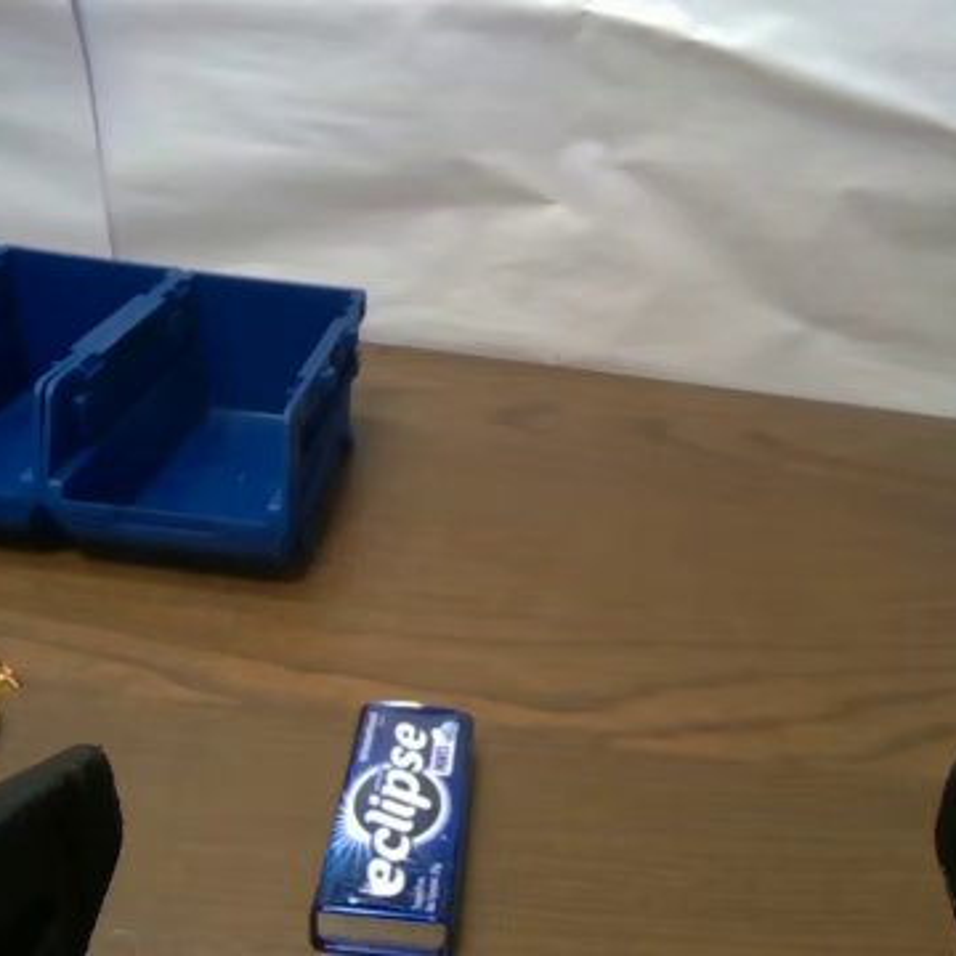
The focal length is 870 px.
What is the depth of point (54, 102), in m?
0.529
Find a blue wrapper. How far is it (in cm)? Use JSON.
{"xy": [383, 914], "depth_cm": 22.9}
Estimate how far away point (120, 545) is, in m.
0.363
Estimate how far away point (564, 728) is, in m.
0.327
